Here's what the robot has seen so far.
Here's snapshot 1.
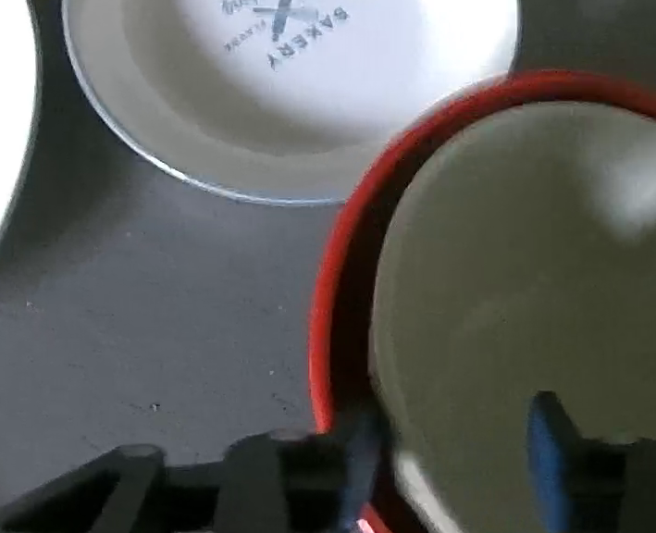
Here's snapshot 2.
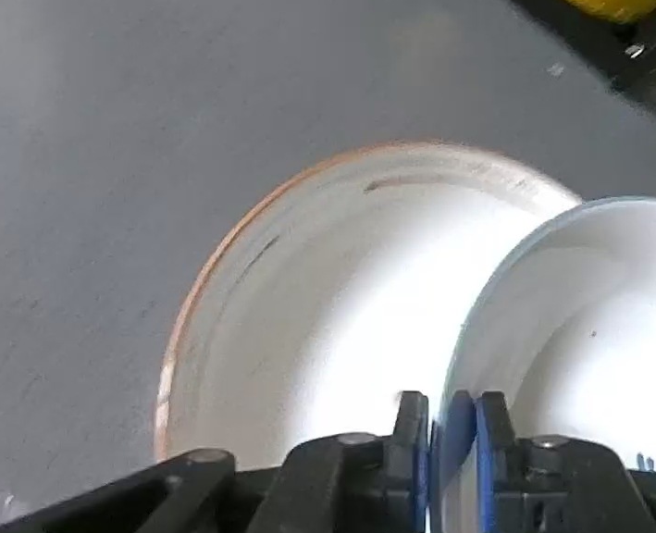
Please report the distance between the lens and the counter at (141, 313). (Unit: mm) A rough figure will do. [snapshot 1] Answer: 234 mm
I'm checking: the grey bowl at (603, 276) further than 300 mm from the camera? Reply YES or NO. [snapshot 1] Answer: NO
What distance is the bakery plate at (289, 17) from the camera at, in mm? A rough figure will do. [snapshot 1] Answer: 263 mm
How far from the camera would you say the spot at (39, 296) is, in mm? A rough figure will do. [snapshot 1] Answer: 230 mm
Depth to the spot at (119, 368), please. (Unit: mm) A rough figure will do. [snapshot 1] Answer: 229 mm
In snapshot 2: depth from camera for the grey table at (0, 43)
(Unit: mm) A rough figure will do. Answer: 227 mm
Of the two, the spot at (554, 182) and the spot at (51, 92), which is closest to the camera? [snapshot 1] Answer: the spot at (554, 182)
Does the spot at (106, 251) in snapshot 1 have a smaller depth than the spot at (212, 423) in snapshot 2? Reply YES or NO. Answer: NO
